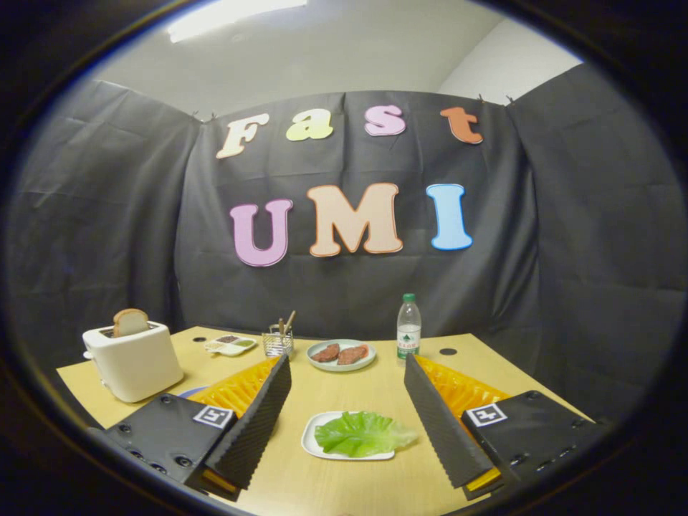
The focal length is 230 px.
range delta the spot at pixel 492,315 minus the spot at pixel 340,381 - 29.2 centimetres
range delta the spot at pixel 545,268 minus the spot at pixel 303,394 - 26.8 centimetres
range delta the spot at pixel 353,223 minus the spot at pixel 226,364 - 37.3 centimetres
